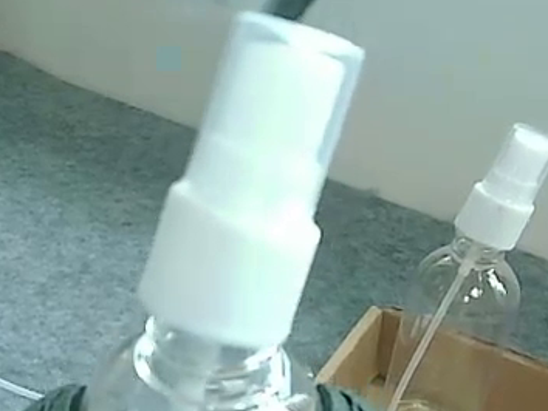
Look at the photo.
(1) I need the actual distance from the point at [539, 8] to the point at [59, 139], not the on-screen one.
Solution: 358mm.
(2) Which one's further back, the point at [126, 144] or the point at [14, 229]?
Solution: The point at [126, 144].
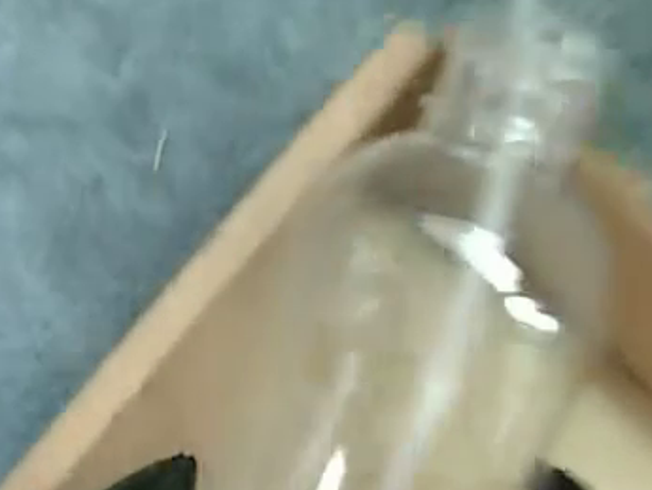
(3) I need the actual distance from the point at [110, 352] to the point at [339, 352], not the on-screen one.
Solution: 41mm.
